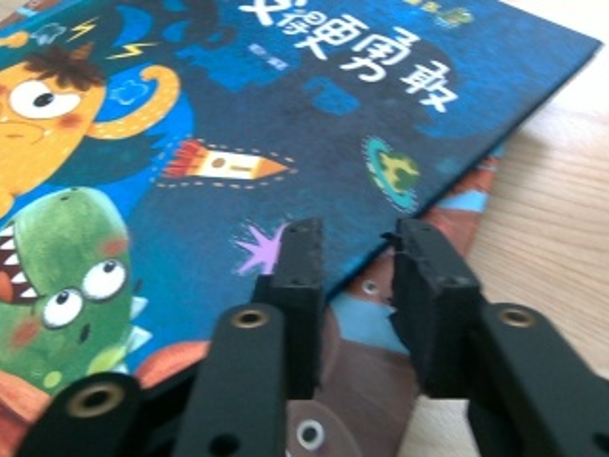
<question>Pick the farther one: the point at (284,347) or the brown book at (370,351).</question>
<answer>The brown book at (370,351)</answer>
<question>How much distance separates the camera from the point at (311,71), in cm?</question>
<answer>16.3 centimetres</answer>
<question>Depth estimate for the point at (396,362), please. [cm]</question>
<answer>10.7 centimetres</answer>
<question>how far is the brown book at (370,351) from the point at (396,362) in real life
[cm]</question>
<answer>0.7 centimetres</answer>
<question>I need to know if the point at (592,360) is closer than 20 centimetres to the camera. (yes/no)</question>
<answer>Yes</answer>
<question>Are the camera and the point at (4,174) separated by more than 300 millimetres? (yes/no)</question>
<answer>No</answer>
